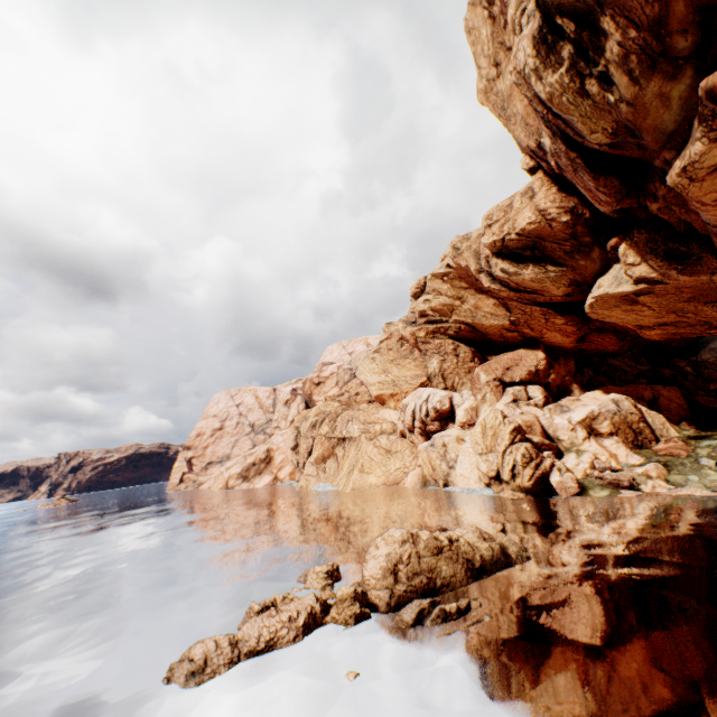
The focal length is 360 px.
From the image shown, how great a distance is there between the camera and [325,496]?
4875 cm

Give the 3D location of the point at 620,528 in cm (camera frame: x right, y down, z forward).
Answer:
(1570, 1019, 2152)

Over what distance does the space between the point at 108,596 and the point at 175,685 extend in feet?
42.2

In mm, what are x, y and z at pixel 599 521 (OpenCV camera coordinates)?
(15700, 10600, 23312)

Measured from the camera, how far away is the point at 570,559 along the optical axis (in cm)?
1788

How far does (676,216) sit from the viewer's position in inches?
990

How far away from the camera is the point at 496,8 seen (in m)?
28.8

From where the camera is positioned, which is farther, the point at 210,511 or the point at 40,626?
the point at 210,511

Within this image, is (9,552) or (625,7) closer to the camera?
(625,7)

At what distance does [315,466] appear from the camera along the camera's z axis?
6244cm

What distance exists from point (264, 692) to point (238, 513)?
1426 inches

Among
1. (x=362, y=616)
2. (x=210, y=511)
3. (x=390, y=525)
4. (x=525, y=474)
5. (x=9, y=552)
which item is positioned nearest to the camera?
(x=362, y=616)

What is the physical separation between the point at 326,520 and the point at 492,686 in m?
25.4

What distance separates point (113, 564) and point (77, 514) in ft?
160

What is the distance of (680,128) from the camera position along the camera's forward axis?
1722cm

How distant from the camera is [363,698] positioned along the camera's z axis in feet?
33.2

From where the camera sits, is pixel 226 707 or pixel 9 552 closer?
pixel 226 707

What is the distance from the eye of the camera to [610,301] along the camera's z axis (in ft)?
111

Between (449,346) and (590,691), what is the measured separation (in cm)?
4902

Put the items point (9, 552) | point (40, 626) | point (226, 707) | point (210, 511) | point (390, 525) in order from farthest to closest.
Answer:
1. point (210, 511)
2. point (9, 552)
3. point (390, 525)
4. point (40, 626)
5. point (226, 707)

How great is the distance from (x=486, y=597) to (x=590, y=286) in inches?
1326

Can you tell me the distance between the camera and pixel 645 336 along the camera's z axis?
1385 inches

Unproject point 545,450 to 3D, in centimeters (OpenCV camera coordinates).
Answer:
(1894, 939, 3641)
